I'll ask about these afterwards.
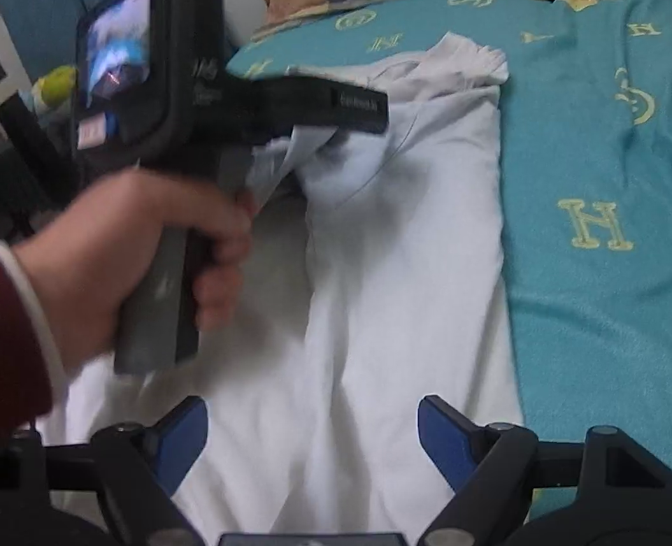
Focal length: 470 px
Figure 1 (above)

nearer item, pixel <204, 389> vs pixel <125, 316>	pixel <125, 316>
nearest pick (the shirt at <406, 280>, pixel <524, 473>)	pixel <524, 473>
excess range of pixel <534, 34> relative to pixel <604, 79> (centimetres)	11.3
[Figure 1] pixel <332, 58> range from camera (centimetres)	60.4
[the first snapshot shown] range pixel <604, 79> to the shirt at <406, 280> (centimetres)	36.0
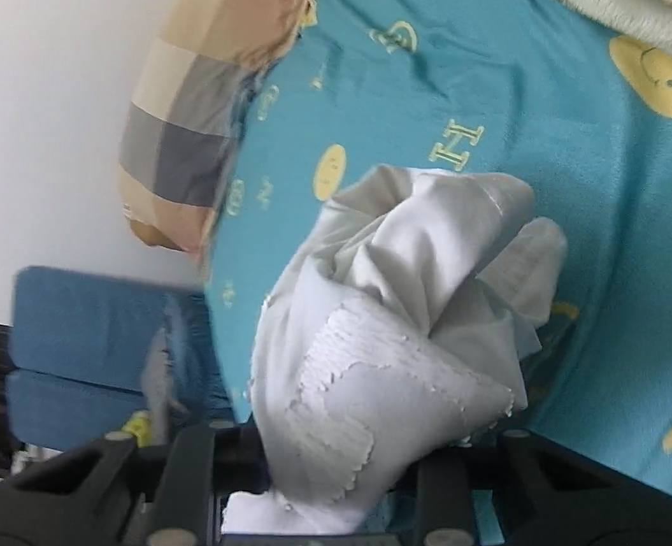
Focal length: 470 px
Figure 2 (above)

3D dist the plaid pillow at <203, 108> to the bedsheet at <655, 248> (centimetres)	95.4
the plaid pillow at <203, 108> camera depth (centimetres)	96.7
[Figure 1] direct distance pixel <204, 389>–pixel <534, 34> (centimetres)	57.0
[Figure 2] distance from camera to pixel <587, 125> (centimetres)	25.7
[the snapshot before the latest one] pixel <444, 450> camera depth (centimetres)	11.4
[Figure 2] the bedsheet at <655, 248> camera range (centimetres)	19.9
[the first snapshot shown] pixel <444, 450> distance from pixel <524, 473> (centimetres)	4.0
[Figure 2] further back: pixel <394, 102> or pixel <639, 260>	pixel <394, 102>
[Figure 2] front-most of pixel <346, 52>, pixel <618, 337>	pixel <618, 337>
